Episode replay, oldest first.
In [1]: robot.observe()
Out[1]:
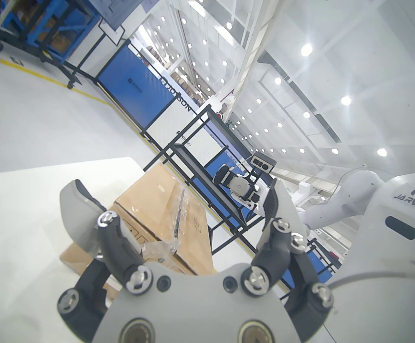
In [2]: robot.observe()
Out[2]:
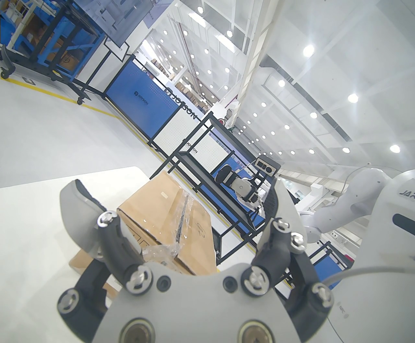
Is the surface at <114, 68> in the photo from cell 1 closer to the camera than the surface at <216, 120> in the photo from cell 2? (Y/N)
N
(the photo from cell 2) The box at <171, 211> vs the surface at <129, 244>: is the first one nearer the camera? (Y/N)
N
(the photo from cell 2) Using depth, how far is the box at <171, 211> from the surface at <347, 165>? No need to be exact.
6.3 m
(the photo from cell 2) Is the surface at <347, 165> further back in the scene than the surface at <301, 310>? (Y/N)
Y
